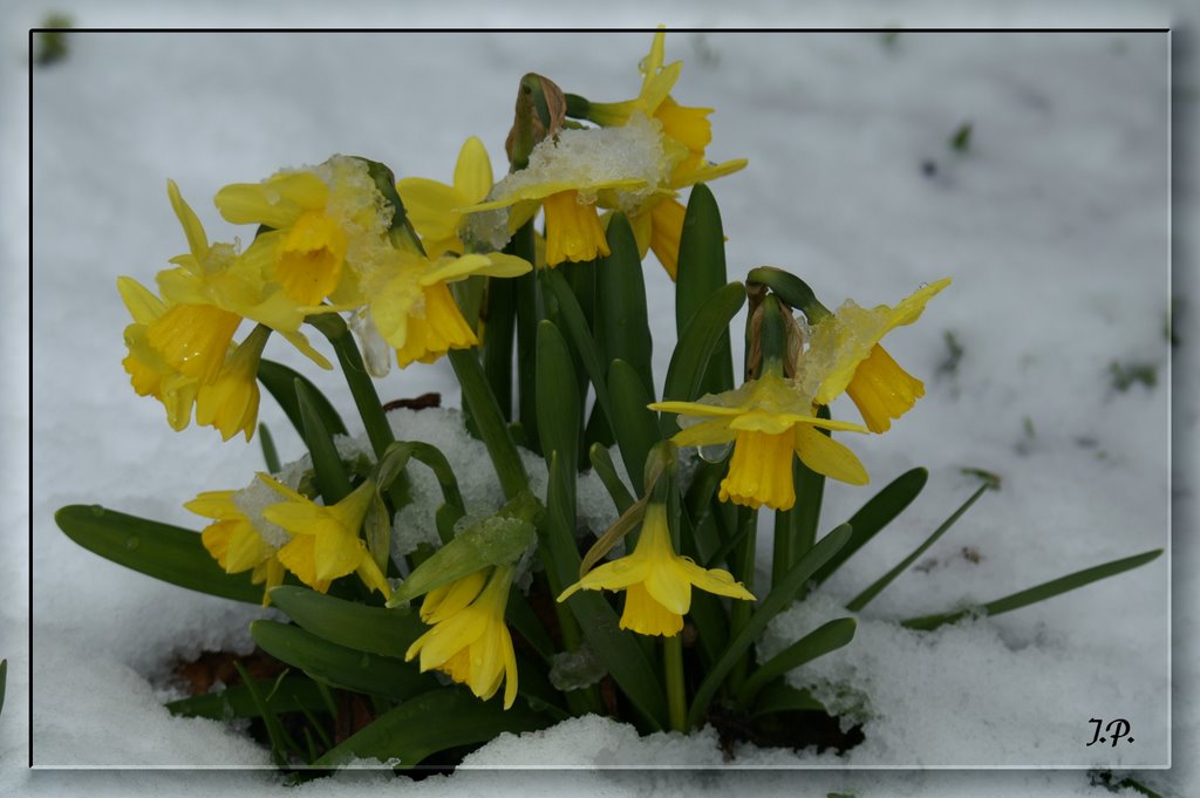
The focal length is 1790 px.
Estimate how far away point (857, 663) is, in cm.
48.2
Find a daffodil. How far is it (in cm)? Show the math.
Location: (677, 136)
Endpoints: (658, 33), (675, 278)
Size in pixels = sqrt((675 - 658)^2 + (278 - 33)^2) = 246 px
Physical size: about 6.0 cm
Depth = focal length * physical size / size in pixels = 1790 * 6.0 / 246 = 43.7 cm
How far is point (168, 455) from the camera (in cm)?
58.5
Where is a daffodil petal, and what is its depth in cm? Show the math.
Location: (829, 456)
Endpoints: (796, 435), (867, 482)
Size in pixels = sqrt((867 - 796)^2 + (482 - 435)^2) = 85 px
Physical size: about 1.9 cm
Depth = focal length * physical size / size in pixels = 1790 * 1.9 / 85 = 40.0 cm
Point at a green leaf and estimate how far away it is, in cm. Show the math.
Location: (595, 606)
Endpoints: (552, 455), (653, 729)
Size in pixels = sqrt((653 - 552)^2 + (729 - 455)^2) = 292 px
Physical size: about 7.1 cm
Depth = focal length * physical size / size in pixels = 1790 * 7.1 / 292 = 43.5 cm
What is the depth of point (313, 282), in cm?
38.9
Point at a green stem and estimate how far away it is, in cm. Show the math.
Location: (747, 580)
Endpoints: (737, 690), (749, 507)
Size in pixels = sqrt((749 - 737)^2 + (690 - 507)^2) = 183 px
Physical size: about 4.8 cm
Depth = focal length * physical size / size in pixels = 1790 * 4.8 / 183 = 47.0 cm
